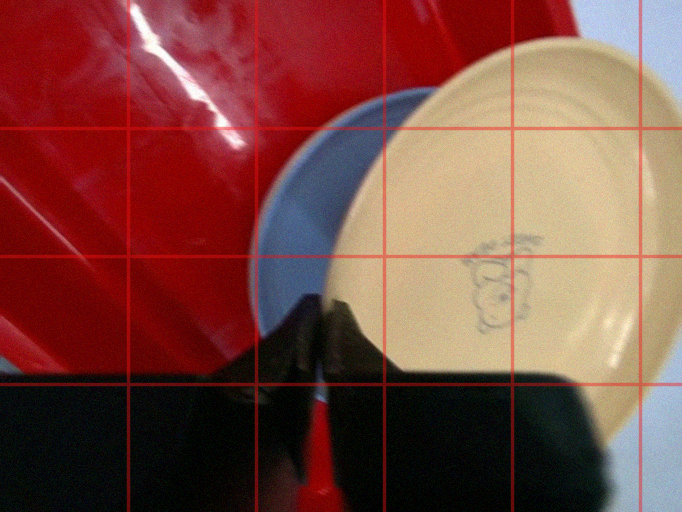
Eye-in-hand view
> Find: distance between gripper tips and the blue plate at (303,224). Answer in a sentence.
The separation between the fingertips and the blue plate at (303,224) measures 3.7 inches.
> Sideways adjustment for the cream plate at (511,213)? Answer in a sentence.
Measured sideways from the fingers, the position of the cream plate at (511,213) is 3.0 inches right.
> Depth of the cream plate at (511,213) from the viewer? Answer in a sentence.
The camera is separated from the cream plate at (511,213) by 6.7 inches.
